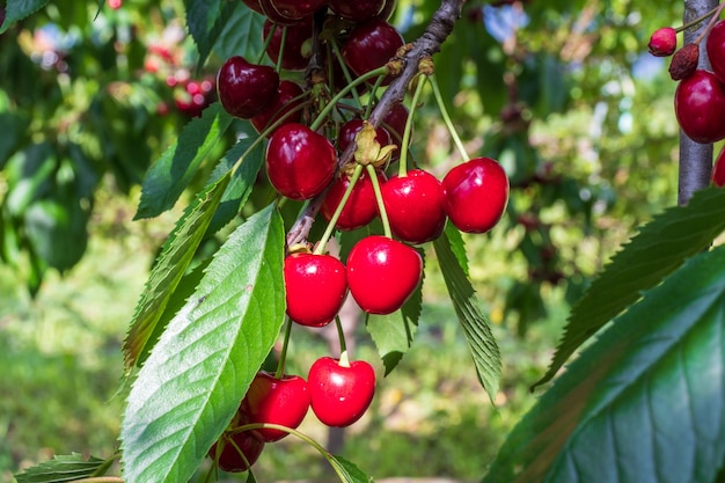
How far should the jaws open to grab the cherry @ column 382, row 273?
0.023 meters
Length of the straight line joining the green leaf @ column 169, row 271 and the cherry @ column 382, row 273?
0.065 meters
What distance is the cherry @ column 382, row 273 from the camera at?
0.361 meters
